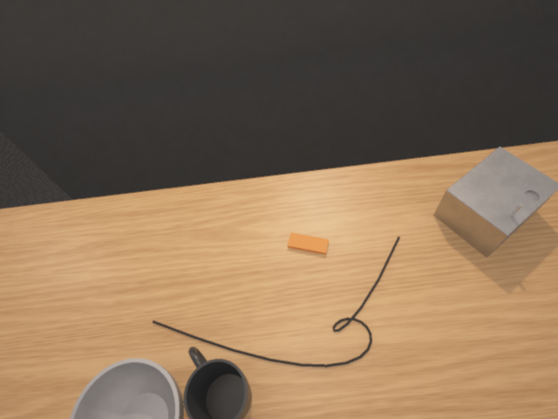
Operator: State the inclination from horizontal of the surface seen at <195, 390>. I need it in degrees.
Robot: 85°.
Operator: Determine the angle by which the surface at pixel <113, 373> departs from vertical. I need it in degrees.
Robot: 8°.
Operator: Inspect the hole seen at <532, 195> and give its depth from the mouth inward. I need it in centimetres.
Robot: 0.3 centimeters.
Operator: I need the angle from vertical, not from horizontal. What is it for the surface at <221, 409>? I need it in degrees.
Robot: 90°.
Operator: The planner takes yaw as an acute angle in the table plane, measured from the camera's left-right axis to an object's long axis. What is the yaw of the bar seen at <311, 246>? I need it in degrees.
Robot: 15°.
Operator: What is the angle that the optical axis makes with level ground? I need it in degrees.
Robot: 58°.
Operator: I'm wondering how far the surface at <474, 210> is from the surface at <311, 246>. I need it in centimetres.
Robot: 23.6 centimeters.
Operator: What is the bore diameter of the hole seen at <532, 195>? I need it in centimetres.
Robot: 1.9 centimeters.
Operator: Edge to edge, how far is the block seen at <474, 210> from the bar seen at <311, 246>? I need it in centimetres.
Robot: 17.4 centimeters.
